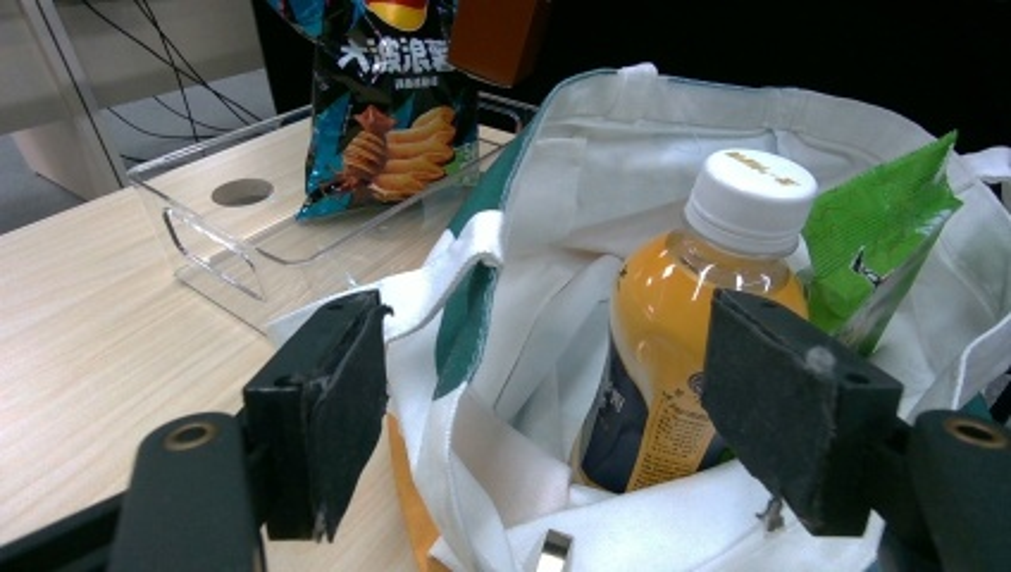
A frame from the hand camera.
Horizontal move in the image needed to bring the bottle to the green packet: right.
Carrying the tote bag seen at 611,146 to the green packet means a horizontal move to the right in the frame.
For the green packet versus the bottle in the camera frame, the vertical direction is up.
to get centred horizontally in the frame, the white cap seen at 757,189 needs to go left.
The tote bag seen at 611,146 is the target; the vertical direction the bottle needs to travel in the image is up.
